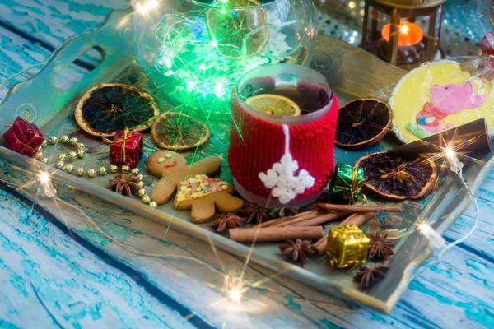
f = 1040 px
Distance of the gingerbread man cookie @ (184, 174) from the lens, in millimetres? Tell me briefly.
839 mm, roughly.
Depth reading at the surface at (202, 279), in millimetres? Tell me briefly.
778 mm, roughly.
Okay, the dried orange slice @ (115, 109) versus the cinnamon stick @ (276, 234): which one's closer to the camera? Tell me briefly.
It's the cinnamon stick.
